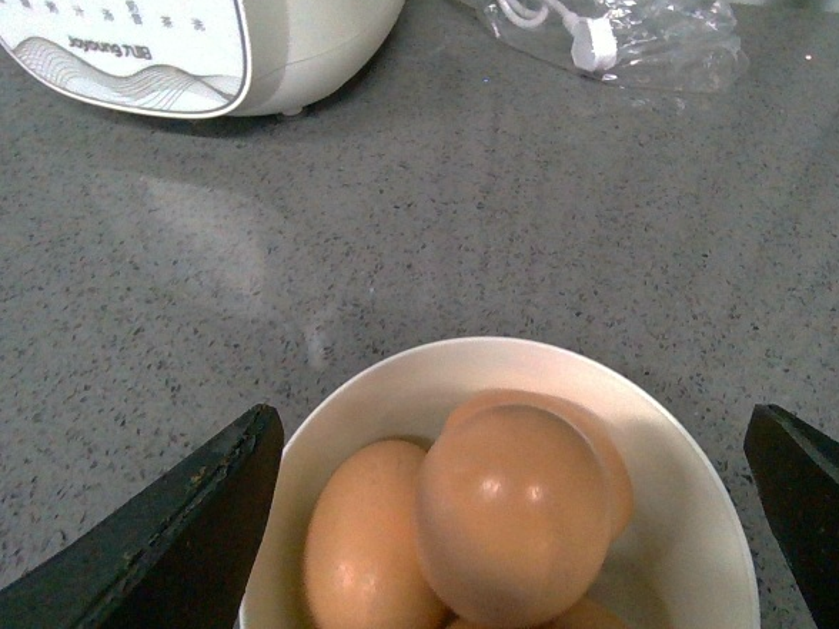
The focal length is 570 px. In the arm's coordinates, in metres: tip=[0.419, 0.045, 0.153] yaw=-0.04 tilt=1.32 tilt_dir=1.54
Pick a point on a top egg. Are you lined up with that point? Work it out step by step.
Top egg: pixel (498, 529)
Going straight down, the gripper lands at: (501, 442)
Gap right in the image ≈ 0.000 m
Gap up in the image ≈ -0.013 m
Image right, in the arm's axes = (cos(yaw), sin(yaw)) = (cos(-0.04), sin(-0.04)) = (0.999, -0.040)
Image up, in the arm's axes = (-sin(yaw), cos(yaw)) = (0.040, 0.999)
Move = gap right × image right + gap up × image up = 0.000 × (0.999, -0.040) + (-0.013) × (0.040, 0.999) = (-0.001, -0.013) m
New position = tip + move = (0.419, 0.045) + (-0.001, -0.013) = (0.418, 0.032) m
Distance to move = √((-0.001)² + (-0.013)²) = 0.013 m
Lined up (within 0.02 m)? 0.013 < 0.02, so yes
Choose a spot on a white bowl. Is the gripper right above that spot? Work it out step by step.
White bowl: pixel (414, 380)
Going straight down, the gripper lands at: (501, 442)
Gap right in the image ≈ -0.021 m
Gap up in the image ≈ 0.044 m
Image right, in the arm's axes = (cos(yaw), sin(yaw)) = (cos(-0.04), sin(-0.04)) = (0.999, -0.040)
Image up, in the arm's axes = (-sin(yaw), cos(yaw)) = (0.040, 0.999)
Move = gap right × image right + gap up × image up = -0.021 × (0.999, -0.040) + 0.044 × (0.040, 0.999) = (-0.019, 0.045) m
New position = tip + move = (0.419, 0.045) + (-0.019, 0.045) = (0.400, 0.090) m
Distance to move = √((-0.019)² + 0.045²) = 0.049 m
Lined up (within 0.02 m)? 0.049 ≥ 0.02, so no
